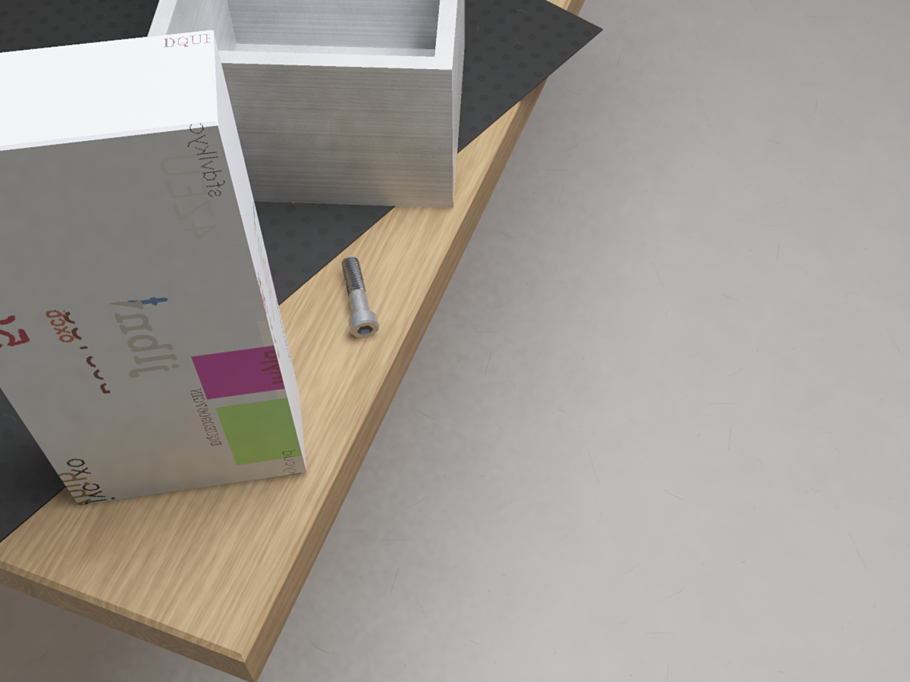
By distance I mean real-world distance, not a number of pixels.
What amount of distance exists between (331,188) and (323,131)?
3.5 centimetres

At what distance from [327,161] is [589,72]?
41.96 inches

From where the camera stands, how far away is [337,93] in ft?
1.435

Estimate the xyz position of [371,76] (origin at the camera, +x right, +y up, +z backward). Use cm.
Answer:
(-3.4, 10.8, -42.9)

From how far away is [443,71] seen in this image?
425 millimetres

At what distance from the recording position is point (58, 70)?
0.273 m

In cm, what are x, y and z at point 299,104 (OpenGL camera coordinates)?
(-6.5, 10.0, -44.3)

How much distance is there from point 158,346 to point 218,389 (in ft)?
0.102

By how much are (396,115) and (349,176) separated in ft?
0.146

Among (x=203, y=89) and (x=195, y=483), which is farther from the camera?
(x=195, y=483)

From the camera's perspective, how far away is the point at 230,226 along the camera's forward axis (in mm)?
292

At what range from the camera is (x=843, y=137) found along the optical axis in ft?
4.557

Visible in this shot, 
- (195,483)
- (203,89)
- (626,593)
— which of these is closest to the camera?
(203,89)

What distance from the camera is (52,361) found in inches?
12.92

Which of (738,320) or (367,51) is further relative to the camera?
(738,320)

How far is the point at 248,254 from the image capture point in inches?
11.92

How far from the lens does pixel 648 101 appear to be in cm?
143.0

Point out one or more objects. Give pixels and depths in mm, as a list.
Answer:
- box (138, 273): 302 mm
- bin (338, 99): 440 mm
